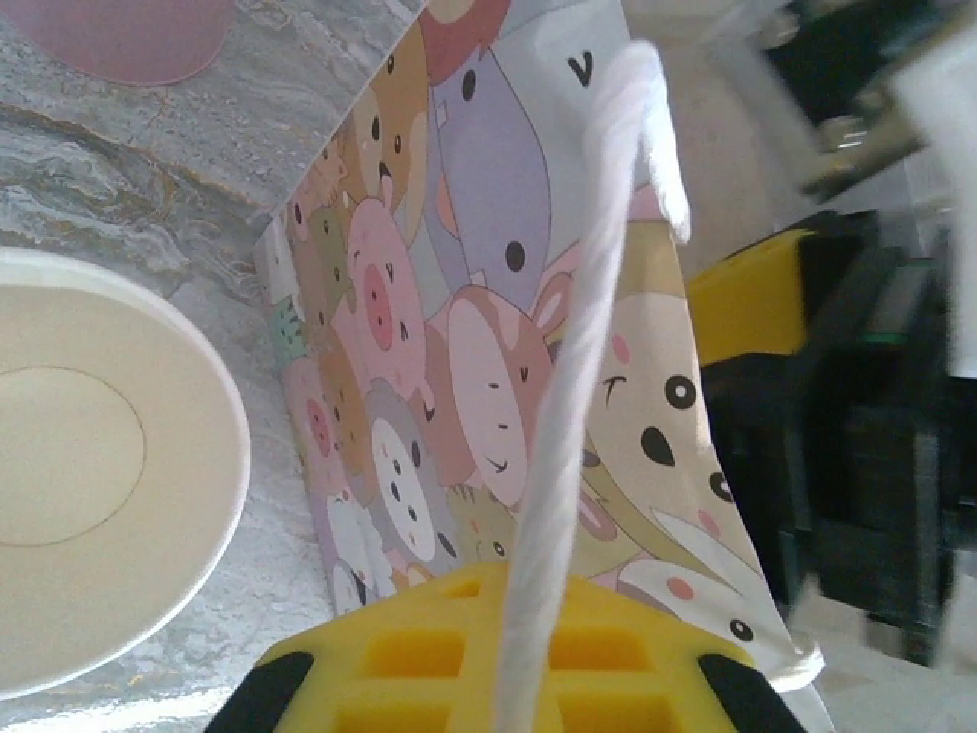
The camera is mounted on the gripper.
For the gripper to line up with the bag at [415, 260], what vertical move in the gripper frame is needed?
a. down by 2.7 centimetres b. up by 2.7 centimetres
b.
You're trying to reach the bag. Move left or right?
a. left b. right
a.
Along the approach direction, how far must the gripper still advance to reach the bag?
a. 13.1 centimetres b. 9.3 centimetres
b.
